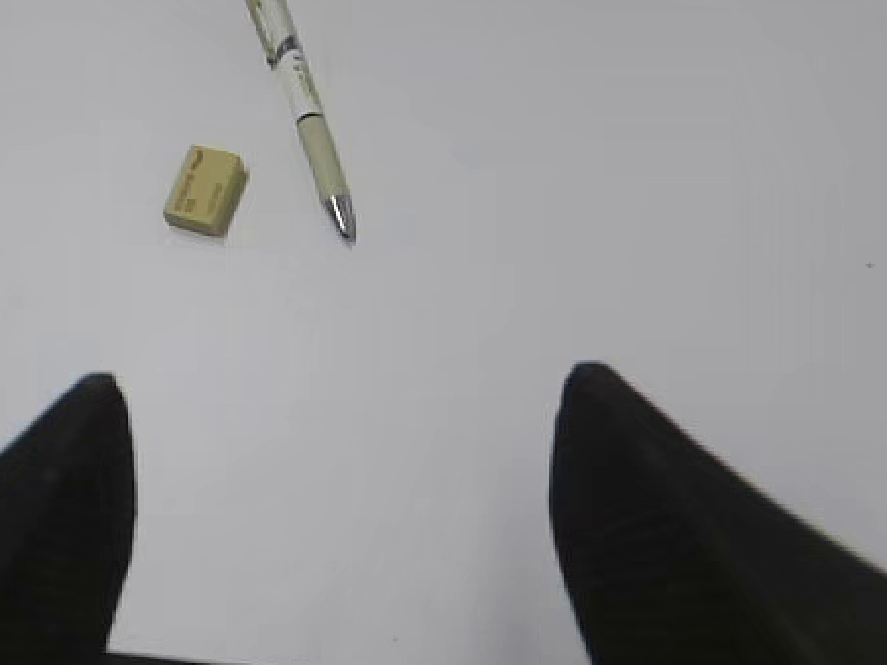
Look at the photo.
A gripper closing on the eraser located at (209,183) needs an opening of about 2.4 cm.
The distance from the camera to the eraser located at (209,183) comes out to 37.0 cm.
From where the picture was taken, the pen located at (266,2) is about 41.2 cm away.
